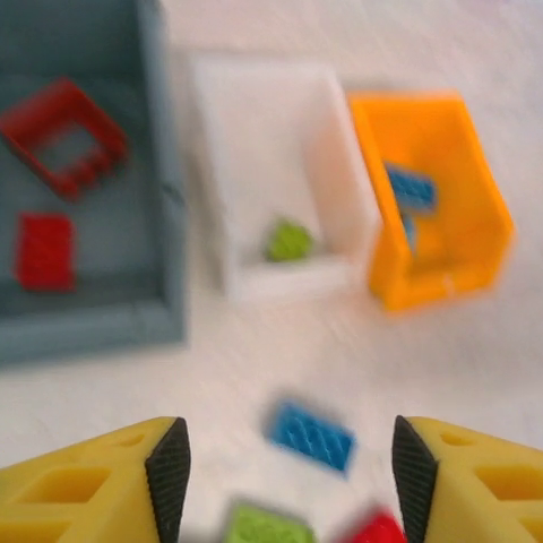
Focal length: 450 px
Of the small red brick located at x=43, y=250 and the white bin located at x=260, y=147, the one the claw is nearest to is the small red brick.
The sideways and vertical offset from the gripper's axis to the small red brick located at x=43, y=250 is 17 cm left and 5 cm down.
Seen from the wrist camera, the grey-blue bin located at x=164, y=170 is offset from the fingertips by 7 cm left.
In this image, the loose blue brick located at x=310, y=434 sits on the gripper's right.
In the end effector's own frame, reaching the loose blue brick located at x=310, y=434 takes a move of 2 cm right, 18 cm down and 18 cm forward.
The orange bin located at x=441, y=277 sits 32 cm from the gripper's fingertips.
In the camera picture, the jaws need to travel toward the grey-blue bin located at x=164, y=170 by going up.
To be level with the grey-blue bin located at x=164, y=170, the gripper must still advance 18 cm.
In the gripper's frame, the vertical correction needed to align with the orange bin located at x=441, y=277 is 10 cm down.
